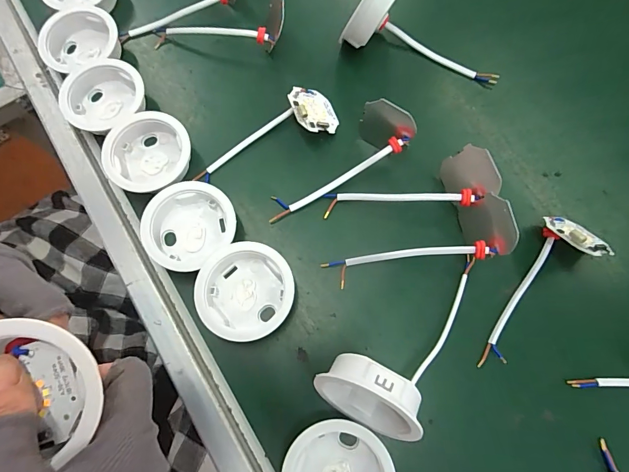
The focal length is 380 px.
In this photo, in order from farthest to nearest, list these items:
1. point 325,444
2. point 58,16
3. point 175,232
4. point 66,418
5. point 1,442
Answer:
point 58,16 > point 175,232 > point 325,444 > point 66,418 > point 1,442

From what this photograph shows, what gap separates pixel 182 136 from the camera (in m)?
0.33

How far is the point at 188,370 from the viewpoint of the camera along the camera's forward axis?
0.28 m

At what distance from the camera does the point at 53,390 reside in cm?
17.6

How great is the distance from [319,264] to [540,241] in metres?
0.18

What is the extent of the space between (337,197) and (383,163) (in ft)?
0.18

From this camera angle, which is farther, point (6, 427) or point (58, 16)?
point (58, 16)

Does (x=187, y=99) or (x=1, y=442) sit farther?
(x=187, y=99)

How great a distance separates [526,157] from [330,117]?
17.7cm

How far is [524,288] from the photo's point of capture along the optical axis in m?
0.29

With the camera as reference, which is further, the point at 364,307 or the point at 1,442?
the point at 364,307

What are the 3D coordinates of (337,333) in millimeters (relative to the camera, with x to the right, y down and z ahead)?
(18, 75, 294)

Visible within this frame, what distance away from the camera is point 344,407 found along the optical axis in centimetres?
26.9

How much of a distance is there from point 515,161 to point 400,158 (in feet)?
0.33

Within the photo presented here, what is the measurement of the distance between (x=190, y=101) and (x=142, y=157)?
0.07 metres

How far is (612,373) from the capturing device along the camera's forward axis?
0.28 m

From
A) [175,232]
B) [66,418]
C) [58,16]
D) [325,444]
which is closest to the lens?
[66,418]

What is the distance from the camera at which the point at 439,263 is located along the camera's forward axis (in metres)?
0.31

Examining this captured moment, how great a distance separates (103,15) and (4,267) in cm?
28.5

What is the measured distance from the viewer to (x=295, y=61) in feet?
1.24

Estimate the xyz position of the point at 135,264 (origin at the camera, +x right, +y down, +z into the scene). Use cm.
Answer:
(-14.3, 2.2, 30.3)

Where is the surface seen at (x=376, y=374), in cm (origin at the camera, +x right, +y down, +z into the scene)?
(3.7, 8.3, 22.8)

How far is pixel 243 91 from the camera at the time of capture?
37.3 centimetres
